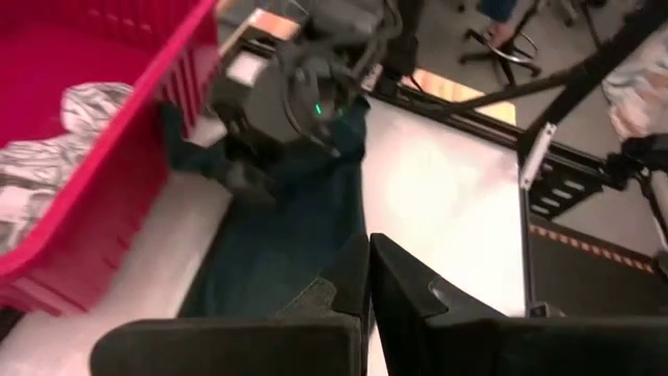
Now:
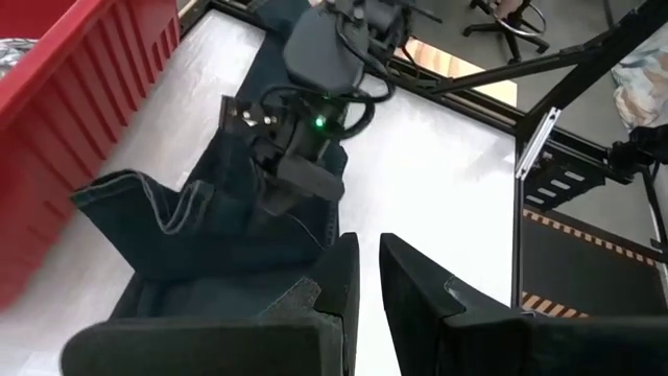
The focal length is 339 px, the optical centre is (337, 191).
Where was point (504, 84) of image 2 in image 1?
[502, 105]
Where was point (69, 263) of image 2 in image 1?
[140, 268]
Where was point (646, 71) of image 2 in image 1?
[638, 90]
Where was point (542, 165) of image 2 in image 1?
[543, 176]
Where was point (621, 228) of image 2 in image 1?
[628, 240]
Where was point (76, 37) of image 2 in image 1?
[163, 79]
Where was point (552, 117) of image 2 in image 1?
[548, 132]
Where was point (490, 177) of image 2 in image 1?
[496, 189]
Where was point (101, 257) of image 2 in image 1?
[166, 263]
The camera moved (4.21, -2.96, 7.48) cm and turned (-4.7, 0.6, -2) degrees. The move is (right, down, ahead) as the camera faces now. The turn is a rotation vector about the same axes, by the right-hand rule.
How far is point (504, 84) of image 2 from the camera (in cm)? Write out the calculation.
In image 1: (502, 105)
Lens distortion: small
Without the rotation = (502, 105) rotated by (4.7, -0.6, 2) degrees = (505, 81)
Shift in y = 81 - 84 = -3 px, too small to triangulate
Depth ~ 82.6 cm
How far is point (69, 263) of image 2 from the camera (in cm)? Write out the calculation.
In image 1: (140, 268)
Lens distortion: small
Without the rotation = (140, 268) rotated by (4.7, -0.6, 2) degrees = (136, 233)
Shift in x = 136 - 69 = 67 px
Pixels from centre = 136 - 337 = -201 px
Depth = (focal length * move right - pixels from centre * move ahead) / shift = (339 * 4.21 - (-201) * 7.48) / 67 = (1427.19 - (-1503.48)) / 67 = 2930.67 / 67 = 43.7 cm
